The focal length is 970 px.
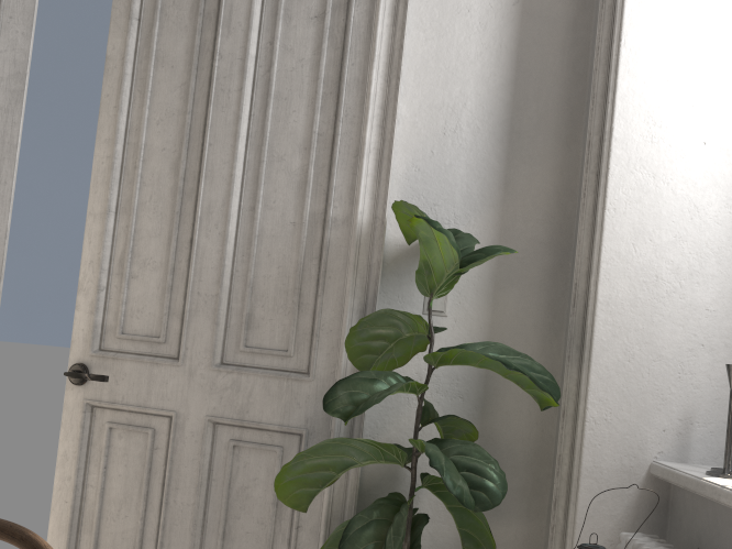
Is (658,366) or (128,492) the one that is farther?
(128,492)

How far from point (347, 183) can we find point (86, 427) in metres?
1.27

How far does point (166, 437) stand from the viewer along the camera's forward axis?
335cm

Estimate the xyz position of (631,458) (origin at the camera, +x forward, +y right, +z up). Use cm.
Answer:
(273, 76, -52)

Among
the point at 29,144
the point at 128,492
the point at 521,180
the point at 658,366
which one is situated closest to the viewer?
the point at 658,366

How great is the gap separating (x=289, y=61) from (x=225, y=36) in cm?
26

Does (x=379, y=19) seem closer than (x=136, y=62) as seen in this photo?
Yes

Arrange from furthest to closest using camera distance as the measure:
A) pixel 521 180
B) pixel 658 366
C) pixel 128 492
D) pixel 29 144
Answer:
pixel 29 144 → pixel 128 492 → pixel 521 180 → pixel 658 366

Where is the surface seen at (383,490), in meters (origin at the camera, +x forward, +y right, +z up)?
(3.08, 0.05, -0.68)

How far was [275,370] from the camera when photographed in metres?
3.22

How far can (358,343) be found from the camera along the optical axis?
9.76 feet

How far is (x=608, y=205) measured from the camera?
2.79 m

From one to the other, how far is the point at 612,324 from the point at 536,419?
50 cm

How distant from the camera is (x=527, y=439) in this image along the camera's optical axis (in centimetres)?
309

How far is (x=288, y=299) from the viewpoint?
323 cm

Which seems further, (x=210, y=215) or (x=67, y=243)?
(x=67, y=243)

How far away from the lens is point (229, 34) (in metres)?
3.41

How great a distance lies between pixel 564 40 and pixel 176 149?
138 centimetres

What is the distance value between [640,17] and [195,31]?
155 cm

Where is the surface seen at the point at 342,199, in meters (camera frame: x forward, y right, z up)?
(3.18, -0.08, 0.24)

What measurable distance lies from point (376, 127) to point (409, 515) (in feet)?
4.06

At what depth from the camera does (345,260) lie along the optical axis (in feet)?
10.3

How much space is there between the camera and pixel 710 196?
279cm
